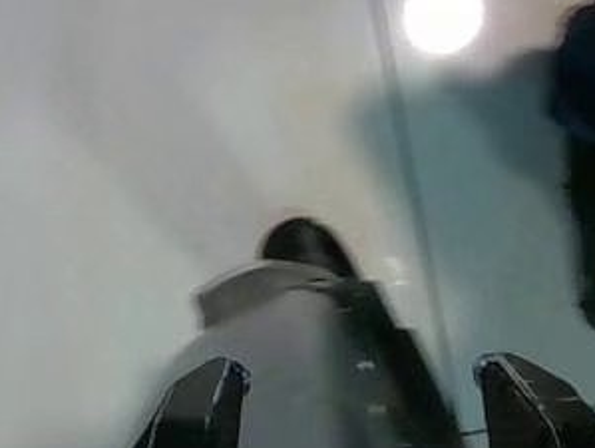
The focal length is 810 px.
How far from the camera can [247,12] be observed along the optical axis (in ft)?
1.97

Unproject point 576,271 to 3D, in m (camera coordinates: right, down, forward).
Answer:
(0.218, 0.037, 0.622)

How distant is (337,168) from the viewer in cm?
61.9

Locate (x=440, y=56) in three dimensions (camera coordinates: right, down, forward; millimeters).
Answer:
(107, -125, 607)

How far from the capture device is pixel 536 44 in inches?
24.07

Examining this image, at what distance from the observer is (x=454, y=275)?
24.65 inches

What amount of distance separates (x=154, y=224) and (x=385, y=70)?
0.694ft

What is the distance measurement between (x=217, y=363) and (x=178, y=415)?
0.02 metres

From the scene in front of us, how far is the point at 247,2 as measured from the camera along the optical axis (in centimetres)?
60.1

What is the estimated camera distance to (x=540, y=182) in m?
0.63

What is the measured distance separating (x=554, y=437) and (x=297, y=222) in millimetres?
537

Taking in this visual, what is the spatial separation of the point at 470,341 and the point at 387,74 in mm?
218

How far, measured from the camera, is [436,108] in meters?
0.62

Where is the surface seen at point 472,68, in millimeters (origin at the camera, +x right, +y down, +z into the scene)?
(132, -118, 614)

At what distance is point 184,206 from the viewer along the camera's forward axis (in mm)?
619

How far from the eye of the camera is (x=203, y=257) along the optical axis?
62.1cm
